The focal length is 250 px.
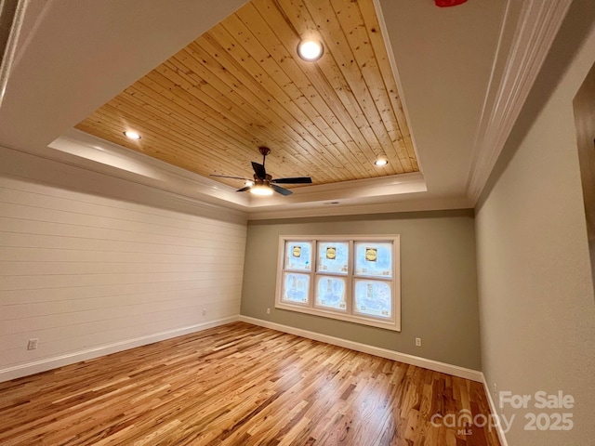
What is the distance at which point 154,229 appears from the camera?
162 inches

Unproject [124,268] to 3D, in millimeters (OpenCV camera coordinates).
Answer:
(-2553, 678, 3721)

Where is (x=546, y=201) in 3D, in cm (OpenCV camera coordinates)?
(117, -10, 119)

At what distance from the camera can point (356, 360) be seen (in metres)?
3.77

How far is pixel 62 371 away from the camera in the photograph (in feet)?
9.82

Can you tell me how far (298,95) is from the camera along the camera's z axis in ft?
6.61

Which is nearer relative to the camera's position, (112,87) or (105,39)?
(105,39)

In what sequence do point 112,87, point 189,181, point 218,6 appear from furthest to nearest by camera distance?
point 189,181
point 112,87
point 218,6

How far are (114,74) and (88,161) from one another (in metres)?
1.96

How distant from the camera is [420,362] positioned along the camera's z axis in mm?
3631

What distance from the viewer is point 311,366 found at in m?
3.48

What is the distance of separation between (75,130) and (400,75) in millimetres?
3312

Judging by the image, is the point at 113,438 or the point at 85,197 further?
the point at 85,197

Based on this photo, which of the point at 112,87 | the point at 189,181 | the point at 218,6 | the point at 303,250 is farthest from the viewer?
the point at 303,250

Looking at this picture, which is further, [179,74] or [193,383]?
[193,383]

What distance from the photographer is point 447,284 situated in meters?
3.62

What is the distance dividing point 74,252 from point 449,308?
508 cm

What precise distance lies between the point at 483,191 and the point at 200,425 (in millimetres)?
3657

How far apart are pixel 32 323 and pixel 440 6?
4.56 meters

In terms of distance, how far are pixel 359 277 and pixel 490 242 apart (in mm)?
2225

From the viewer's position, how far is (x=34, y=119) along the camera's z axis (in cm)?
215

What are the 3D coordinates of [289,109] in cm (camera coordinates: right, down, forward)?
(-7, -99, 220)

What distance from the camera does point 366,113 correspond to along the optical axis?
87.2 inches
